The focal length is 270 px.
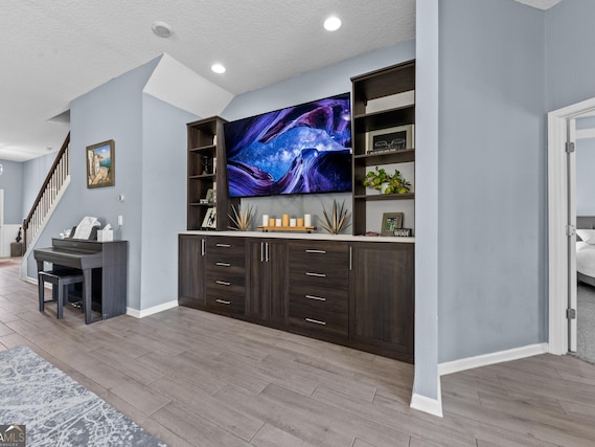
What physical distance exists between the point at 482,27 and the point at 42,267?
5.58 m

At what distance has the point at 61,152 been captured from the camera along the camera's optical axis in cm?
445

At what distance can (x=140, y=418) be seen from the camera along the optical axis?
1511 millimetres

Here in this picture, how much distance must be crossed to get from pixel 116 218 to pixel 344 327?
3.08 metres

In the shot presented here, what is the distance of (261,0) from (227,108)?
1805 mm

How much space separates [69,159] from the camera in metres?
4.26

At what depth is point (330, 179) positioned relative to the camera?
2.89 meters

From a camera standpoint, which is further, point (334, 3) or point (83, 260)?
point (83, 260)

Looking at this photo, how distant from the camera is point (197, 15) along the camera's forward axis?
93.2 inches

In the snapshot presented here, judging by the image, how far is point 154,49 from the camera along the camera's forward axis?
2.87 metres

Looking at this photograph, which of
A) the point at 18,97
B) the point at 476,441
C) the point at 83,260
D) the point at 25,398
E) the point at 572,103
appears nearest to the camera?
the point at 476,441

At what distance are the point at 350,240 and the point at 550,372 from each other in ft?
5.79

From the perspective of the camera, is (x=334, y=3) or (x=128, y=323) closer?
(x=334, y=3)

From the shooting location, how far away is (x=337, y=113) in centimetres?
282

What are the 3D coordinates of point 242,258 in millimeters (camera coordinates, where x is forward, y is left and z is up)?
(2997, 623, -389)

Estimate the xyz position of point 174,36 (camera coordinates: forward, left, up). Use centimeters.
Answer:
(264, 123, 186)

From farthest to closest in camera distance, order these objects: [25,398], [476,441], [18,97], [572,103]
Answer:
1. [18,97]
2. [572,103]
3. [25,398]
4. [476,441]

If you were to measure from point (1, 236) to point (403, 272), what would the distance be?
10.9m

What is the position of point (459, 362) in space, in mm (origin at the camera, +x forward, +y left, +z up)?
(2093, -1256, -1080)

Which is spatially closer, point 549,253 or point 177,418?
point 177,418

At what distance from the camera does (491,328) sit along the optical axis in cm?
221

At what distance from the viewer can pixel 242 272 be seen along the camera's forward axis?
2997 mm

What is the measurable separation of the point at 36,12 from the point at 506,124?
419cm
